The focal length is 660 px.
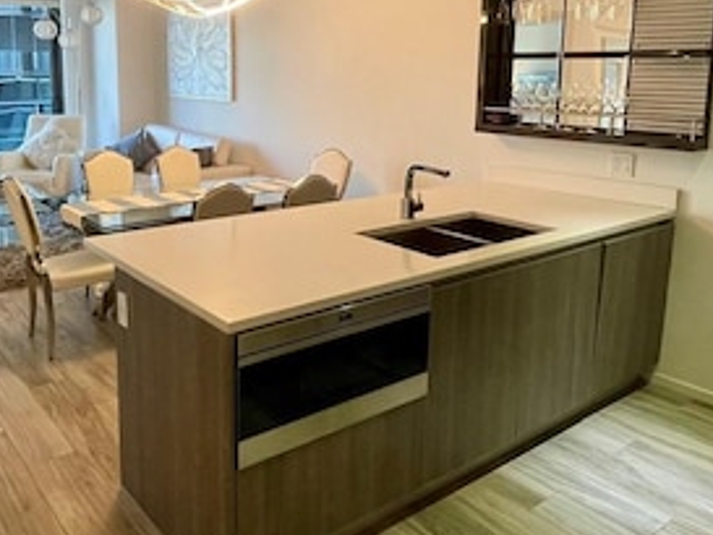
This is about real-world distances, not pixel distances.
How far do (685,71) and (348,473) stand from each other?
7.88ft

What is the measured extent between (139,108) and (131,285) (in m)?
5.59

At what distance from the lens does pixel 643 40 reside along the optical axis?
10.7ft

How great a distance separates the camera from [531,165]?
3.89 metres

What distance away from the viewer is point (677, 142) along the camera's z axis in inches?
127

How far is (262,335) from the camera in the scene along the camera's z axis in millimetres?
1832

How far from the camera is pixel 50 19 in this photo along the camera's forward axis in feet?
23.7

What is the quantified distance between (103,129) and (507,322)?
6.34 meters

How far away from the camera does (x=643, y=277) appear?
3.37m

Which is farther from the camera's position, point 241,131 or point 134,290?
point 241,131

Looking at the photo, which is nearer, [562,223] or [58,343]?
[562,223]

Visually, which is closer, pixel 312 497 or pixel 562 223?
pixel 312 497

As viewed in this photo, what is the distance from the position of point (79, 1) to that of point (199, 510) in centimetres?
710

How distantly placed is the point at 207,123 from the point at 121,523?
190 inches

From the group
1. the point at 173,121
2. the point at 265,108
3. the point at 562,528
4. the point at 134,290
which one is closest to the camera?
the point at 134,290

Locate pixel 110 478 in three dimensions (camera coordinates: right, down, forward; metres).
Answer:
(-0.97, 0.80, 2.63)

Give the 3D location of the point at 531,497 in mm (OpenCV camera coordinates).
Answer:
(631, 833, 2754)

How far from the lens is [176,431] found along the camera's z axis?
209 cm

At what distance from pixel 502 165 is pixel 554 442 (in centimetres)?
162

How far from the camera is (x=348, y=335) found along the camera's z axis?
206 cm

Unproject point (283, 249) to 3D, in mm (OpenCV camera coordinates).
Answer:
(-282, -84, 2430)

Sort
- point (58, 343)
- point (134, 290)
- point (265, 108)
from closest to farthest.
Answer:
point (134, 290)
point (58, 343)
point (265, 108)

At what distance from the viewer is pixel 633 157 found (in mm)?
3523
